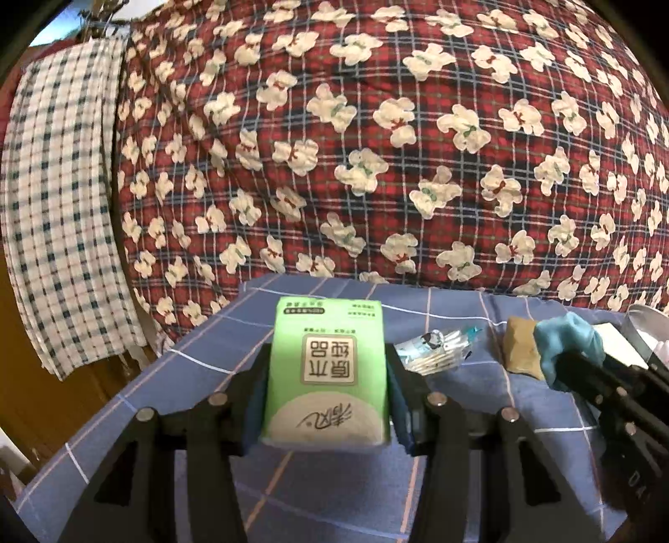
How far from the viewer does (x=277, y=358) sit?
0.100 meters

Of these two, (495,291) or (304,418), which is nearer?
(304,418)

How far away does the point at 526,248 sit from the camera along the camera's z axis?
30.9 cm

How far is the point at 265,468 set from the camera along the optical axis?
14.3 cm

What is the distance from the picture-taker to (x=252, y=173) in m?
0.399

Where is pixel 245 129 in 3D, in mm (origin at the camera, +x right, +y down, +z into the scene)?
(-134, -257, 348)

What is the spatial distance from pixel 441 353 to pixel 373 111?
318mm

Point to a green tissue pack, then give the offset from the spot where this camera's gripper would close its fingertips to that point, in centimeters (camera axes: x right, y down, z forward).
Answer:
(326,372), offset (0.0, -0.1, -3.5)

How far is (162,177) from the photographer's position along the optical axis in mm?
465

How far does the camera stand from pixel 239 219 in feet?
1.559

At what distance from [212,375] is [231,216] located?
350 mm

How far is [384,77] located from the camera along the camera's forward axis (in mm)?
263

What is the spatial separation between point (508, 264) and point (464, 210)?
118 mm

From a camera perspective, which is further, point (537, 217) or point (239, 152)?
point (239, 152)

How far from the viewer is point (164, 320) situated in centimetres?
60.3

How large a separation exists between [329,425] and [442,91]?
392 millimetres

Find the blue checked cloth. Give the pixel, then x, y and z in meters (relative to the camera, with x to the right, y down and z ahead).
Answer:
(326, 493), at (0.000, 0.135, 0.126)

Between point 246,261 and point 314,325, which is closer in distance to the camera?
point 314,325

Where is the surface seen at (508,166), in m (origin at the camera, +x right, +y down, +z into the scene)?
(0.256, -0.169, 0.264)
